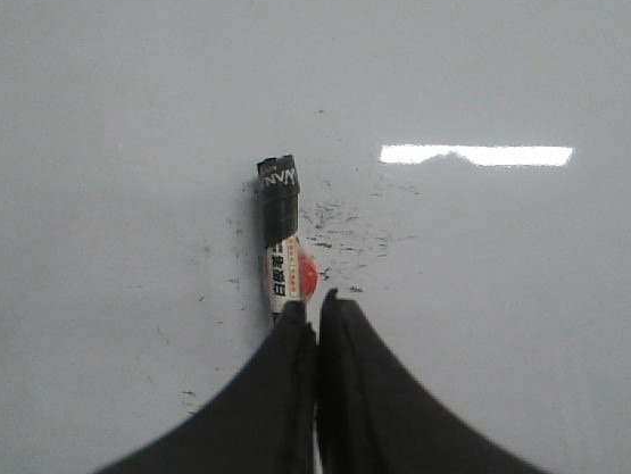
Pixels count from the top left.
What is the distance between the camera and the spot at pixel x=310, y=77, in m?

Looks like 0.303 m.

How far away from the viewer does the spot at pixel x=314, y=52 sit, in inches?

Approximately 11.9 in.

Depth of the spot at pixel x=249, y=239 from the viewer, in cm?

The depth is 31.4 cm.

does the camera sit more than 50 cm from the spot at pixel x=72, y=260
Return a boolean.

False

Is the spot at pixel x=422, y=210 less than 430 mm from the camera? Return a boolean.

True

